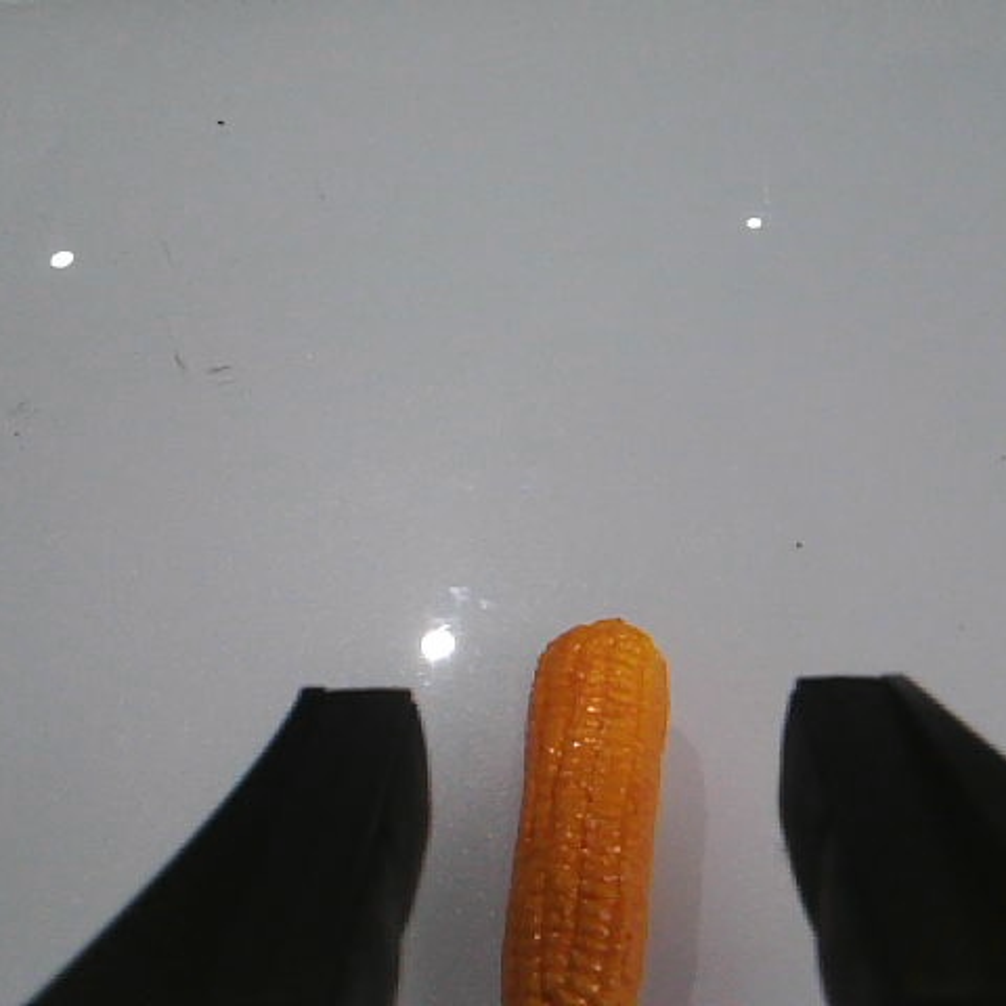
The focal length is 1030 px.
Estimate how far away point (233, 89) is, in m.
0.661
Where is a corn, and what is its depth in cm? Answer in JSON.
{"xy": [575, 944], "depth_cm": 27.5}
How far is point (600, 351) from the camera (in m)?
0.478
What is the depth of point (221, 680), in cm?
37.9
